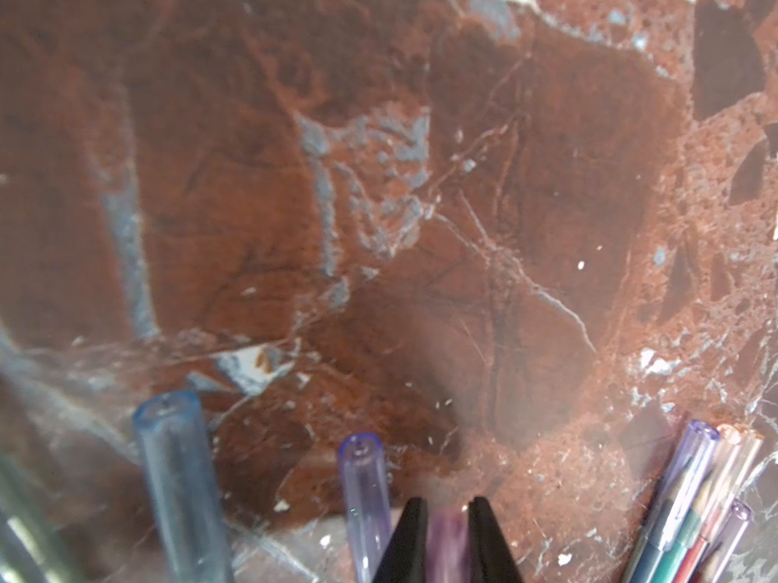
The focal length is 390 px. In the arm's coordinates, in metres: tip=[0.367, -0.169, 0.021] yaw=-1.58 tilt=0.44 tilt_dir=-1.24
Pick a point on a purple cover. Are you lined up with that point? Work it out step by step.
Purple cover: at (448, 557)
Going straight down, the gripper lands at: (433, 490)
Offset right in the picture ~ 0.002 m
Offset up in the picture ~ -0.016 m
Picture right, in the arm's axes = (cos(yaw), sin(yaw)) = (cos(-1.58), sin(-1.58)) = (-0.009, -1.000)
Picture up, in the arm's axes = (-sin(yaw), cos(yaw)) = (1.000, -0.009)
Move = offset right * picture right + offset up * picture up = 0.002 * (-0.009, -1.000) + (-0.016) * (1.000, -0.009) = (-0.016, -0.002) m
Goal = tip + move = (0.367, -0.169) + (-0.016, -0.002) = (0.351, -0.171) m
Distance to move = sqrt((-0.016)**2 + (-0.002)**2) = 0.016 m
Lined up (within 0.02 m)? 0.016 < 0.02, so yes
